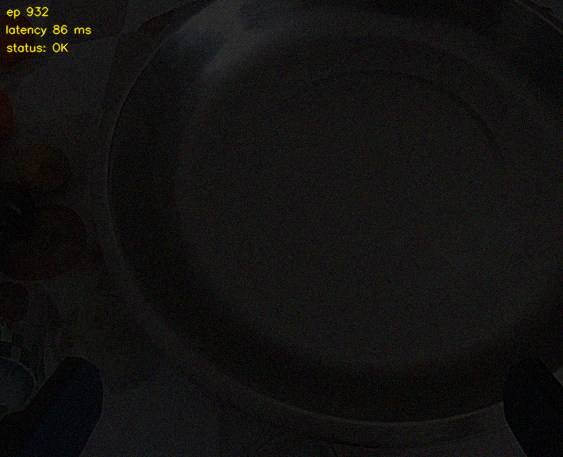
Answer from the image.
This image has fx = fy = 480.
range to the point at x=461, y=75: 0.221 m
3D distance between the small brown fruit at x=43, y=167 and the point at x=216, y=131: 0.084 m
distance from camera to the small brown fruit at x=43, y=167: 0.200 m
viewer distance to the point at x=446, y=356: 0.164 m
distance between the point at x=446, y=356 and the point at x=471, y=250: 0.046 m
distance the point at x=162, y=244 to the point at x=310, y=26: 0.141 m
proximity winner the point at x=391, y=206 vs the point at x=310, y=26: The point at x=391, y=206
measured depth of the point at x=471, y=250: 0.183 m
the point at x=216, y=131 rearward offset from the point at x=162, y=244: 0.035 m
